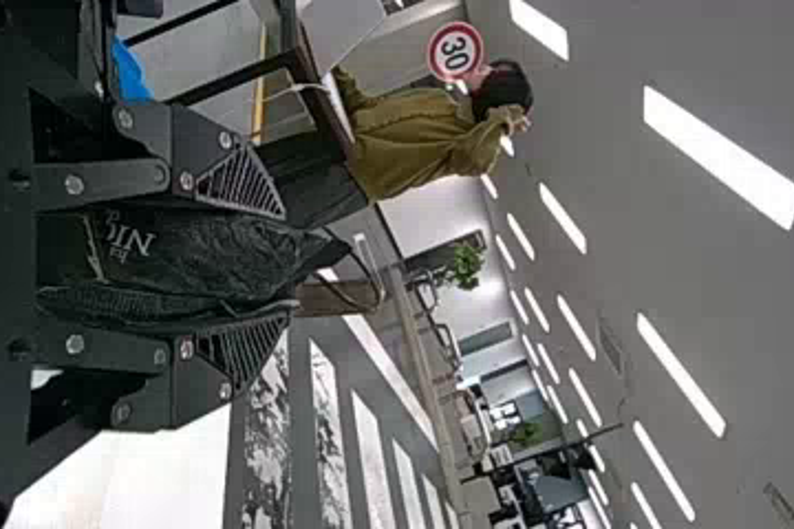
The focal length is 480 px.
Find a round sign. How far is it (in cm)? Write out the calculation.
Location: (455, 47)
Endpoints: (428, 51), (481, 51)
Apparent size = 481 - 428 = 53 px
Actual size: about 43.5 cm
Distance = focal length * actual size / apparent size = 480 * 43.5 / 53 = 394.0 cm
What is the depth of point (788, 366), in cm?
279.0
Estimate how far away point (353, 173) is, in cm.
161.5
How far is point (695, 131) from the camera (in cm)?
272.5
